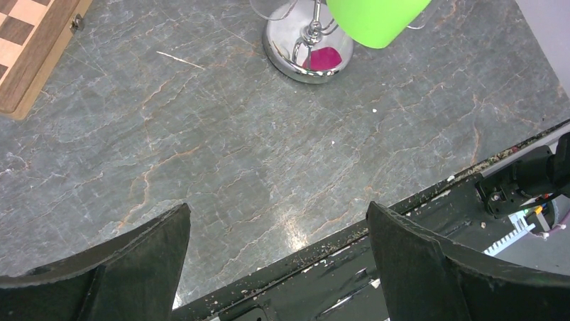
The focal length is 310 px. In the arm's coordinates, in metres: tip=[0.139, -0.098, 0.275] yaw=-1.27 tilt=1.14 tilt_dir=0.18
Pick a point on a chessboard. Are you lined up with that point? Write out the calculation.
Chessboard: pixel (26, 28)
Spot straight below the gripper: (230, 234)
Offset right in the image ~ -0.256 m
Offset up in the image ~ 0.242 m
Image right, in the arm's axes = (cos(yaw), sin(yaw)) = (cos(-1.27), sin(-1.27)) = (0.296, -0.955)
Image up, in the arm's axes = (-sin(yaw), cos(yaw)) = (0.955, 0.296)
Move = offset right * image right + offset up * image up = -0.256 * (0.296, -0.955) + 0.242 * (0.955, 0.296) = (0.155, 0.316) m
New position = tip + move = (0.139, -0.098) + (0.155, 0.316) = (0.294, 0.218) m
Distance to move = sqrt(0.155**2 + 0.316**2) = 0.352 m
Lined up (within 0.02 m)? 0.352 >= 0.02, so no
